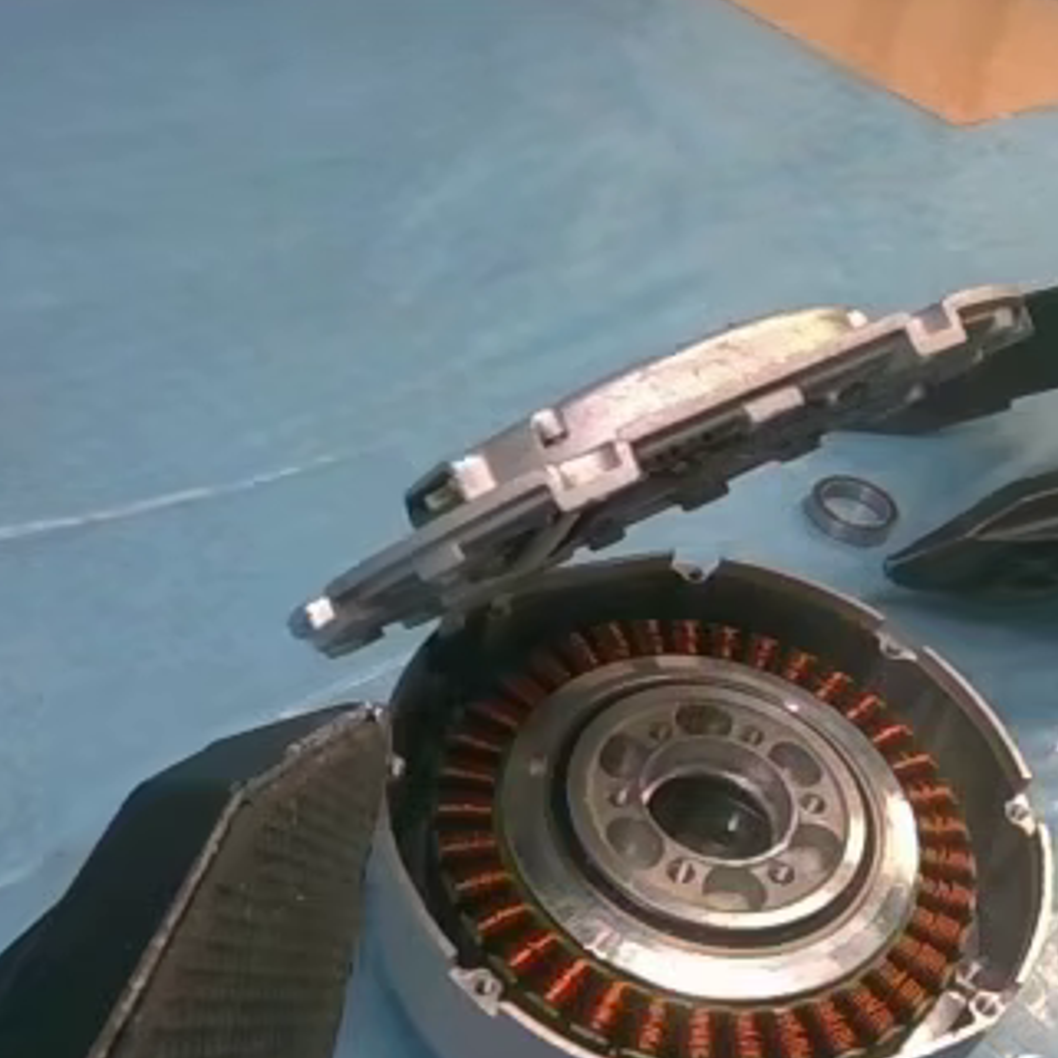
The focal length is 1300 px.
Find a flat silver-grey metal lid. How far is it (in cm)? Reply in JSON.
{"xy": [677, 423], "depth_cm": 14.1}
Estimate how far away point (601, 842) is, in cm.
16.9
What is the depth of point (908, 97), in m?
0.497
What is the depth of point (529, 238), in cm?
35.5
